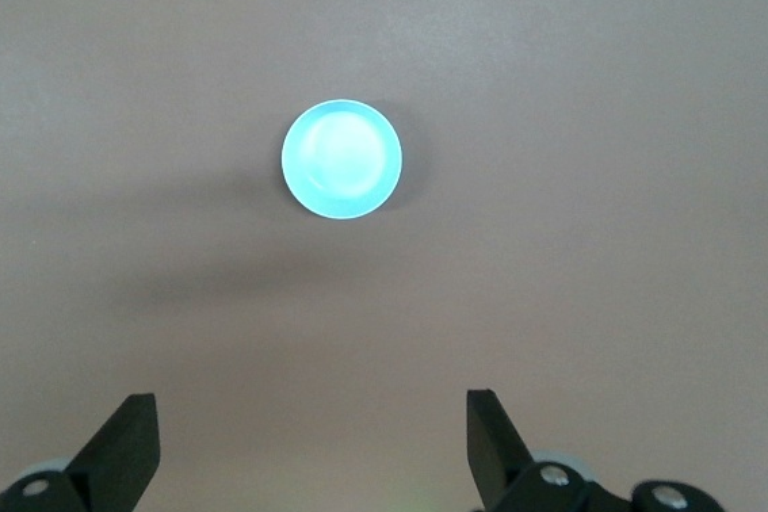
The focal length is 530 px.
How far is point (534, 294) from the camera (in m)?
0.595
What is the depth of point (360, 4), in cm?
53.6
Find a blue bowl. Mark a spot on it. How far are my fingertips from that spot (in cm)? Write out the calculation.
Where the fingertips would meet: pixel (312, 400), depth ≈ 16.4 cm
Blue bowl: pixel (342, 146), depth ≈ 56.4 cm
Ahead = object depth - fingertip depth = 56.4 - 16.4 = 40.0 cm
Right of the fingertips ≈ 0.5 cm
Down from the fingertips ≈ -12.7 cm
Straight-line distance = sqrt(ahead^2 + right^2 + down^2) = sqrt(40.0^2 + 0.5^2 + (-12.7)^2) = 42.0 cm
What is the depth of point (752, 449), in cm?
62.9
